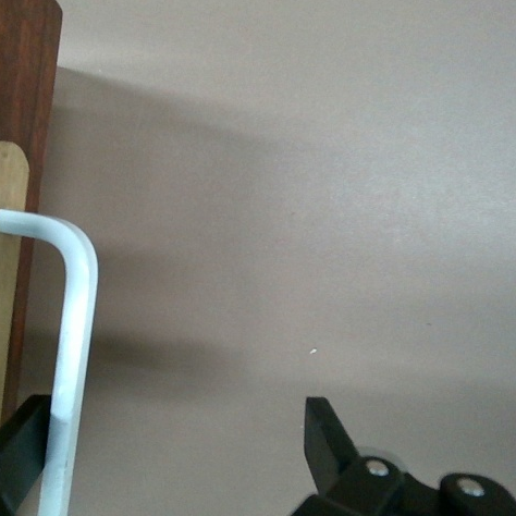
**Question:** The white bar, left or right of the fingertips, and how much?
**Answer:** Left by 37 mm.

**Question:** From the wrist camera's point of view, how high or low is the white bar relative to the gripper's aim?
**Answer:** Up by 73 mm.

